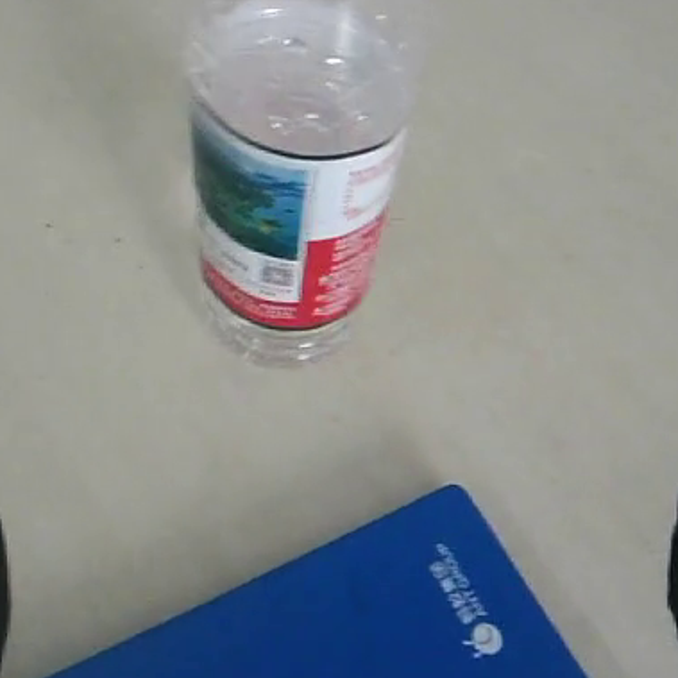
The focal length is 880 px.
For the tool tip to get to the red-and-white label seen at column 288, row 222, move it 1.3 cm left, 1.0 cm up and 13.6 cm forward.
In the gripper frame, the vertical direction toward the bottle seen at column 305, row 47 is up.
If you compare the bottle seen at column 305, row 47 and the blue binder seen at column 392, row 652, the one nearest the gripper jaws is the bottle.
